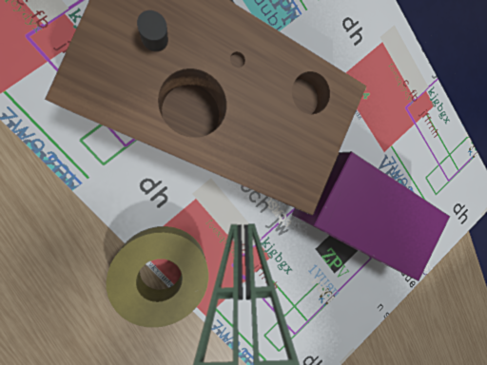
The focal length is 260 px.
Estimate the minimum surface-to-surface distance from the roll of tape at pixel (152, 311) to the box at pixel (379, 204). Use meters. 0.08 meters
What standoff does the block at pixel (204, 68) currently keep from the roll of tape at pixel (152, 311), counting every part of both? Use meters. 0.05 meters
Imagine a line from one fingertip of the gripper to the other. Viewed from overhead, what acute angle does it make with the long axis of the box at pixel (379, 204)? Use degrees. 30°
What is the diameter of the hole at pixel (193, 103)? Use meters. 0.04 meters
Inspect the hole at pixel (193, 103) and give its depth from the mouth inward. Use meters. 0.03 meters
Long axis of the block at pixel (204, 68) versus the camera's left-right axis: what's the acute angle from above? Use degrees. 24°
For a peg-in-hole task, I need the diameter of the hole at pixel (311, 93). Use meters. 0.03 meters
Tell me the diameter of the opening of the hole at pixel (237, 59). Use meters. 0.01 meters
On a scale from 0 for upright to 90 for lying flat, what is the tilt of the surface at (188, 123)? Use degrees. 90°
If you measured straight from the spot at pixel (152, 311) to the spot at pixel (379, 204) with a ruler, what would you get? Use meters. 0.19 meters
